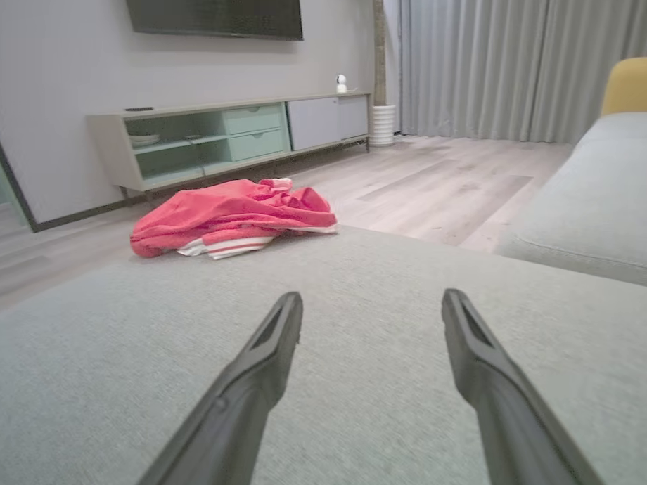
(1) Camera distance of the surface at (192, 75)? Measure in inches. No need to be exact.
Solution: About 89 inches.
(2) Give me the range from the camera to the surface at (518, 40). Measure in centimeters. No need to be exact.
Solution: About 304 centimeters.
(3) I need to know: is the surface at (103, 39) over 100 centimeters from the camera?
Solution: Yes.
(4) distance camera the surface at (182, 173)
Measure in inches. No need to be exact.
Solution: About 79 inches.
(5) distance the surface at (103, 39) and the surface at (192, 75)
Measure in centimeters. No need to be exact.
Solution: About 47 centimeters.
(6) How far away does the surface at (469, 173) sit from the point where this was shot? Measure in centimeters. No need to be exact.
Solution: About 225 centimeters.
